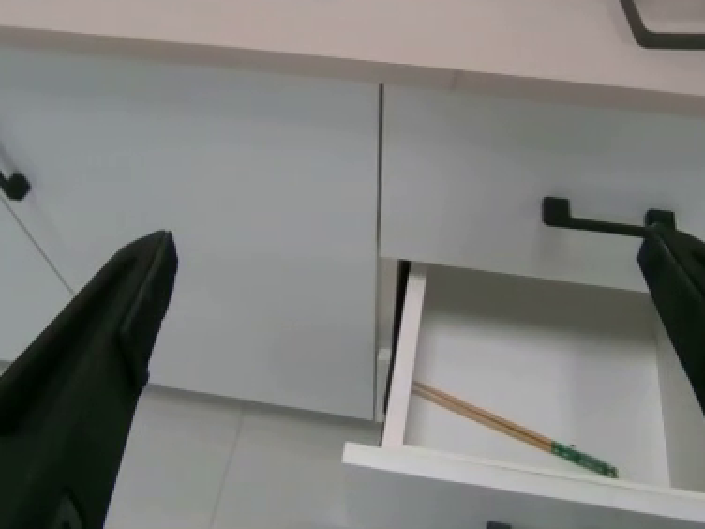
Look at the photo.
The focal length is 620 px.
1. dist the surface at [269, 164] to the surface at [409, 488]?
Roughly 290 millimeters in a straight line.
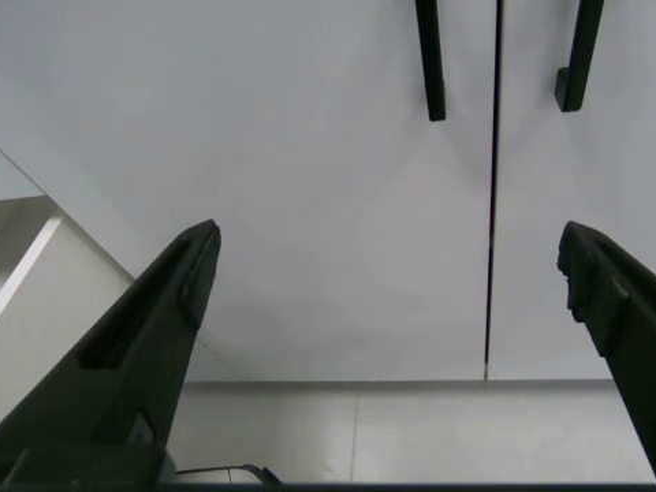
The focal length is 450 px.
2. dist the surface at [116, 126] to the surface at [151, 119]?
Roughly 30 millimeters in a straight line.
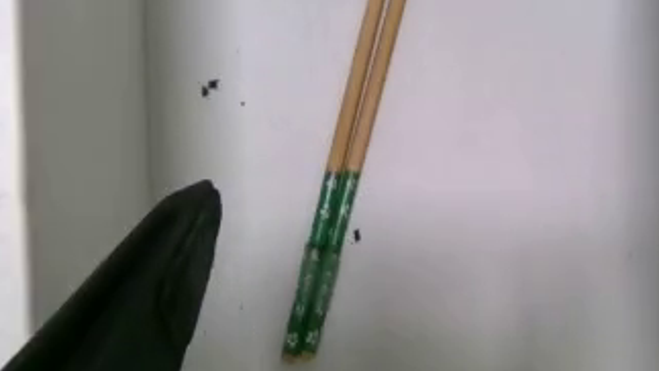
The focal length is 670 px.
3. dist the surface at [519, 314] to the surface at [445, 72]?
Roughly 105 millimeters in a straight line.
